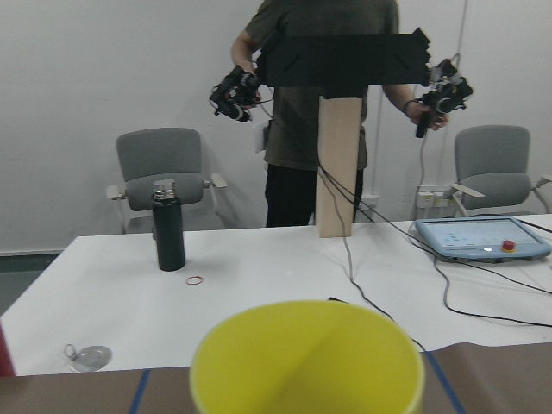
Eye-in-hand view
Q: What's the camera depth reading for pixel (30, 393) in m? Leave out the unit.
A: 0.52
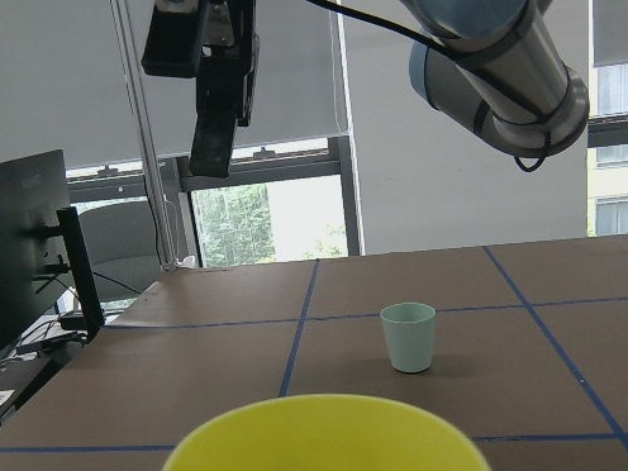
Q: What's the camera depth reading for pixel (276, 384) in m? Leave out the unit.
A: 0.85
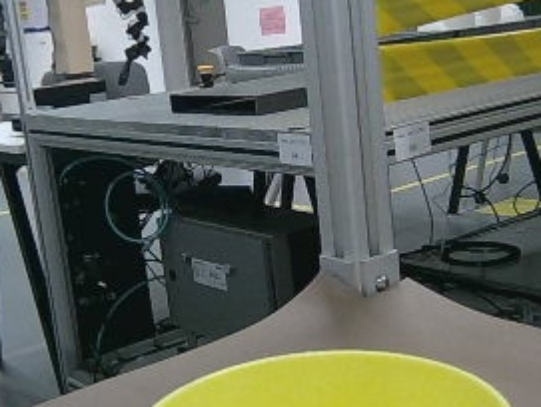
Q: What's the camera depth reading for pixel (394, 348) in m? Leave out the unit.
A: 0.45
